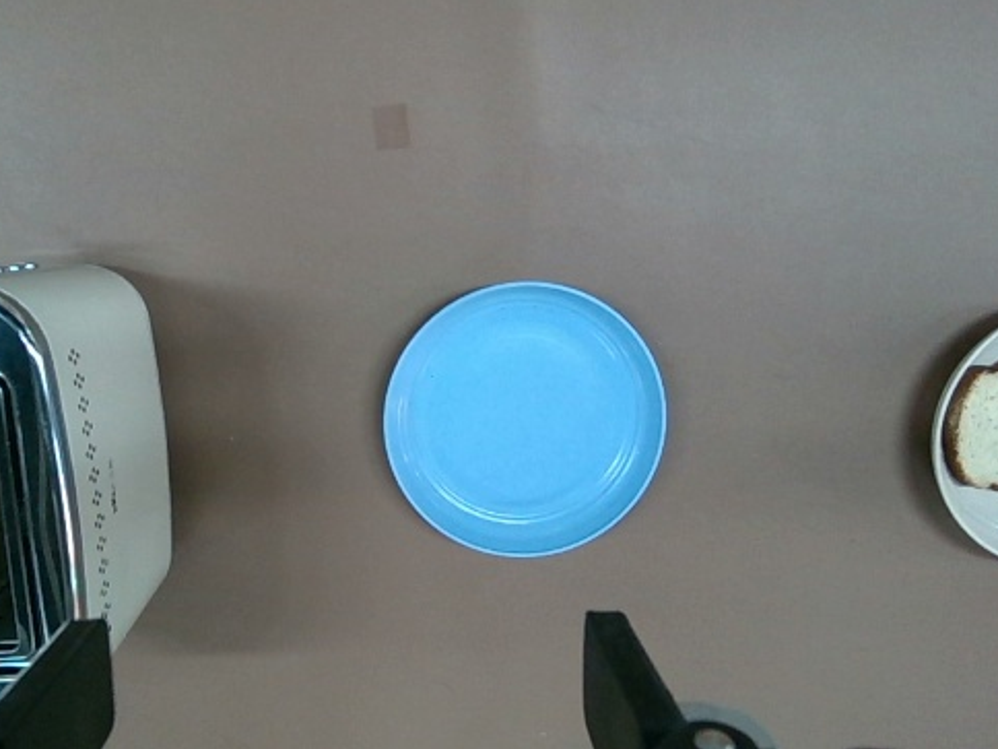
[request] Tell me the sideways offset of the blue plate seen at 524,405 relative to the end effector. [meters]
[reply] right by 0.096
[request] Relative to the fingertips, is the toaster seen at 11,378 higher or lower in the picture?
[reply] higher
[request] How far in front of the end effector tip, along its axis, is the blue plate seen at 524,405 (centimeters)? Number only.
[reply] 41.0
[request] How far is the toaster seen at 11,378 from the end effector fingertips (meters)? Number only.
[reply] 0.295
